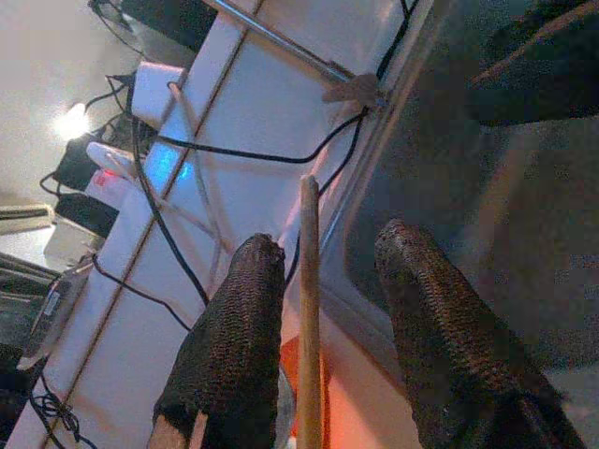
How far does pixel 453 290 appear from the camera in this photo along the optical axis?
71mm

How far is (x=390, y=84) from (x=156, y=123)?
30.0cm

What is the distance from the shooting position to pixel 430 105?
1.509 feet

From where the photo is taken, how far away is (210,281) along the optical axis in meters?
0.499

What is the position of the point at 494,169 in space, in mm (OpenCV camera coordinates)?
(242, -72, 474)

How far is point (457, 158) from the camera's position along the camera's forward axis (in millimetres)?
470

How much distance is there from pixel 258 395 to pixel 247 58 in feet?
1.631

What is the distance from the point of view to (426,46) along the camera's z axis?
45.8 cm

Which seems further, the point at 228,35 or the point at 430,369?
the point at 228,35

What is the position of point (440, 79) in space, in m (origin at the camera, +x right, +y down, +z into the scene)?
(0.168, -0.180, 0.458)

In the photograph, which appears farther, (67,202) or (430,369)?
(67,202)

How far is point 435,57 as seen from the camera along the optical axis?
45.5cm

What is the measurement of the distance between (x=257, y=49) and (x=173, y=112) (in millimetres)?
140

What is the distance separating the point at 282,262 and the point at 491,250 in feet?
1.384

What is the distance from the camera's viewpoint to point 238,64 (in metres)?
0.488

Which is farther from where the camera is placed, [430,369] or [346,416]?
[346,416]

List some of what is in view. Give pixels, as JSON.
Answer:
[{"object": "wooden chopstick", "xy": [309, 308]}]

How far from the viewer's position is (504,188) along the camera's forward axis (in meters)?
0.465
